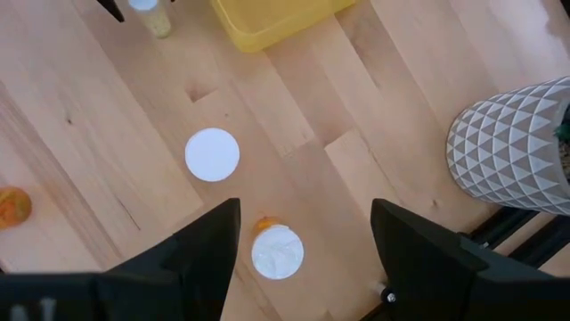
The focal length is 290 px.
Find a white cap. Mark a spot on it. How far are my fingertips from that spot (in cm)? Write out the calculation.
Where the fingertips would meet: pixel (312, 210), depth ≈ 10.9 cm
White cap: pixel (278, 251), depth ≈ 24.7 cm
Forward = object depth - fingertip depth = 24.7 - 10.9 = 13.8 cm
Right of the fingertips ≈ -1.6 cm
Down from the fingertips ≈ 5.8 cm
Distance = √(forward² + right² + down²) = √(13.8² + (-1.6)² + 5.8²) = 15.1 cm
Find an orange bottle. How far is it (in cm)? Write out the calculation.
Pixel: (14, 197)
Edge pixels: (16, 187), (16, 225)
Span in the image = 225 - 187 = 38 px
Physical span ≈ 3.4 cm
Depth = focal length · physical span / span in the image = 290 · 3.4 / 38 = 25.9 cm
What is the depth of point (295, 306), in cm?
31.2
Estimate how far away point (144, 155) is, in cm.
29.0
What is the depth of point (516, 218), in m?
0.343
